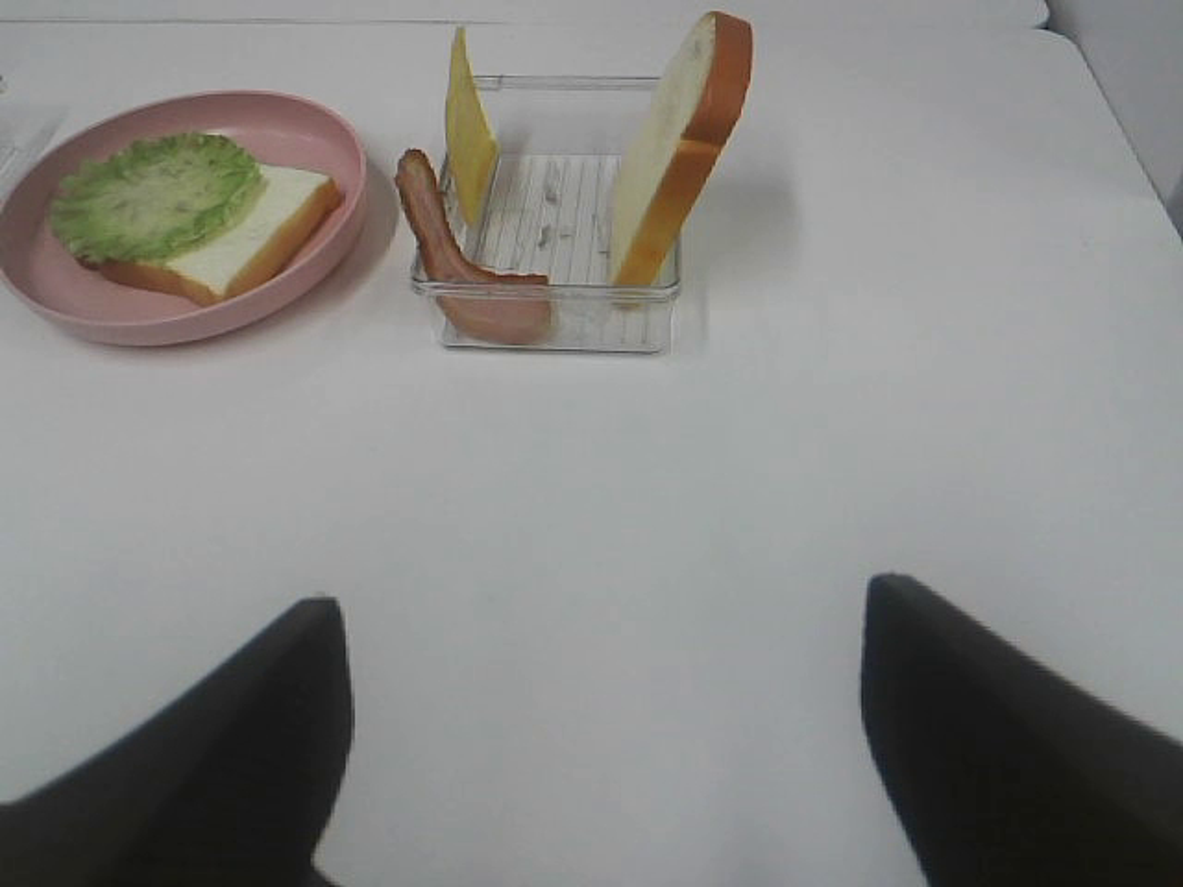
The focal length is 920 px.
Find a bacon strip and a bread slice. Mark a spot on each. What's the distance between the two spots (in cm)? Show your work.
Bacon strip: at (511, 322), depth ~ 46.6 cm
Bread slice: at (244, 257), depth ~ 49.6 cm
Offset across the image ~ 14.9 cm
Depth offset = 49.6 - 46.6 = 3.0 cm
Distance = sqrt(offset across the image**2 + depth offset**2) = sqrt(14.9**2 + 3.0**2) = 15.2 cm
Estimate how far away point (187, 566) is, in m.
0.41
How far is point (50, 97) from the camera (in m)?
0.65
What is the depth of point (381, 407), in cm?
46.0
